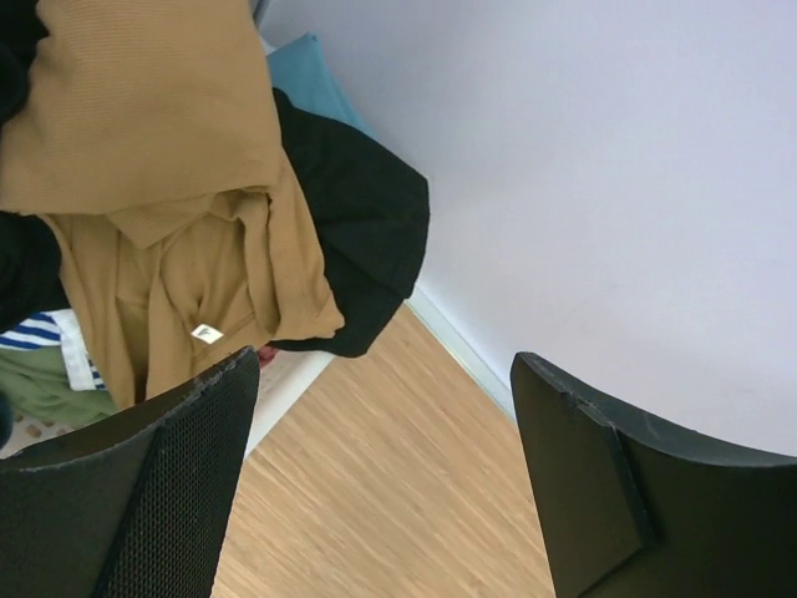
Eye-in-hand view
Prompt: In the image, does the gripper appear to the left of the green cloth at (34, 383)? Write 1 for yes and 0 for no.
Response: 0

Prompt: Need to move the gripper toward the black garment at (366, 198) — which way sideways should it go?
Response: left

